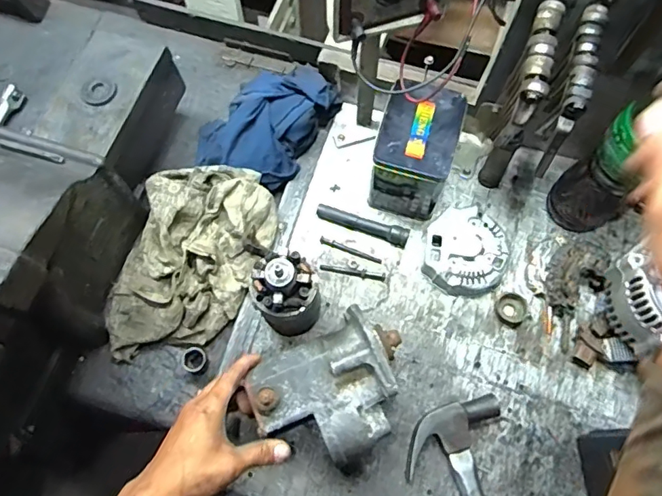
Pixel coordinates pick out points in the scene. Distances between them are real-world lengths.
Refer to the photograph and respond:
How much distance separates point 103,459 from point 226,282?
0.495 metres

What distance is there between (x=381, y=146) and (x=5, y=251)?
398 millimetres

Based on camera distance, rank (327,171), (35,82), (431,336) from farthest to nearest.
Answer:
(35,82), (327,171), (431,336)

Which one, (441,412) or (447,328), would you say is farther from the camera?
(447,328)

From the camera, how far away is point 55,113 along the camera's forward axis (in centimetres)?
63.3

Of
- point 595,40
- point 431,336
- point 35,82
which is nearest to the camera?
point 595,40

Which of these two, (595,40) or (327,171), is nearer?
(595,40)

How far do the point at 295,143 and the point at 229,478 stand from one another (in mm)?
441

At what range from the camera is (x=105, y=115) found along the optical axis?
0.630 m

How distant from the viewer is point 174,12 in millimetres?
837

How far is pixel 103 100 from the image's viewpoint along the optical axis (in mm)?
637

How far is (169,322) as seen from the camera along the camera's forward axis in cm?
65.7

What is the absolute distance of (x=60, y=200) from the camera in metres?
0.497

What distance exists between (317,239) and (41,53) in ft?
1.868

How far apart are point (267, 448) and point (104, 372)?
27.5 cm

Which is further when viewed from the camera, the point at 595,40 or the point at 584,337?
the point at 584,337

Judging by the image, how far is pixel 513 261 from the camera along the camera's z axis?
691 mm

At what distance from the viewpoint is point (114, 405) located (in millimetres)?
657

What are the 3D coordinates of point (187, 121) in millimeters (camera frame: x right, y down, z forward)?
(-233, -205, 827)

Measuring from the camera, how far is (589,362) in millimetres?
624

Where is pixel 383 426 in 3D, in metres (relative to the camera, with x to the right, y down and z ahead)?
(0.057, 0.193, 0.551)

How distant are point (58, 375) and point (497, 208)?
2.031ft

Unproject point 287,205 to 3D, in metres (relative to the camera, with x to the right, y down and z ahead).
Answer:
(-0.061, -0.060, 0.728)
